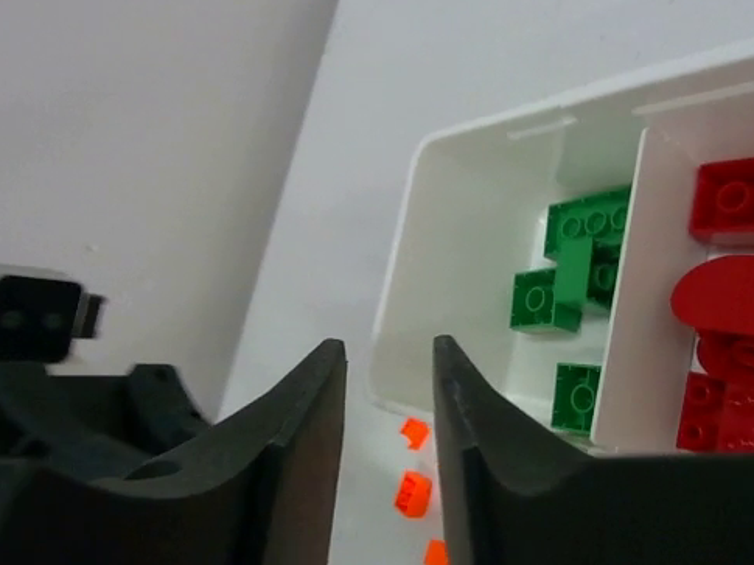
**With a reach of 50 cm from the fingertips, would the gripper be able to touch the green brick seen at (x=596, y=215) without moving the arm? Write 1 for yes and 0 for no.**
1

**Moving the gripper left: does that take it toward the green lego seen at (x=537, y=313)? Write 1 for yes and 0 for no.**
0

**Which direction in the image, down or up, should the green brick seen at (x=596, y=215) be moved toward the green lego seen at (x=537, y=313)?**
down

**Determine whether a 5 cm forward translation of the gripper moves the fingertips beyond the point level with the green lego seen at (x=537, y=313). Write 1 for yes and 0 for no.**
0

